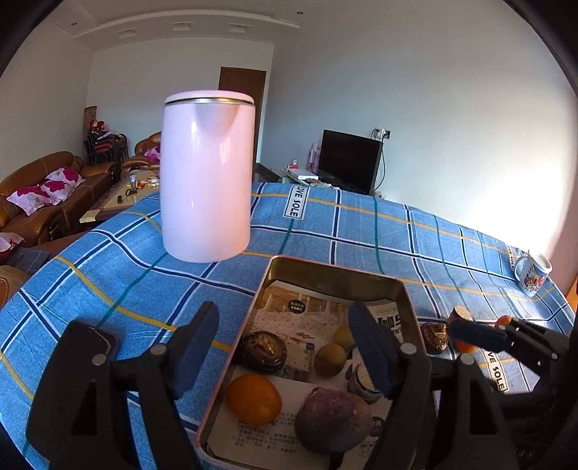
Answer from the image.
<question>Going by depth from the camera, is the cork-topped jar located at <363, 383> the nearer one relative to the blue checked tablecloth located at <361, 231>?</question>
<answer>yes</answer>
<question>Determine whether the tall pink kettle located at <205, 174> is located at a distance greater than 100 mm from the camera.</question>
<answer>yes</answer>
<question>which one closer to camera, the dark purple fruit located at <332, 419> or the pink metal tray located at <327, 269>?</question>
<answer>The nearer one is the dark purple fruit.</answer>
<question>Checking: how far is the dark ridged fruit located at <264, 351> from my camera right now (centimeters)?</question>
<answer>Depth: 15.2 cm.</answer>
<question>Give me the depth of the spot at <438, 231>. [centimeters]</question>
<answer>I'd estimate 38.8 cm.</answer>
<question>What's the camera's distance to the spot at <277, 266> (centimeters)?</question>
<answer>It's 23.9 cm away.</answer>
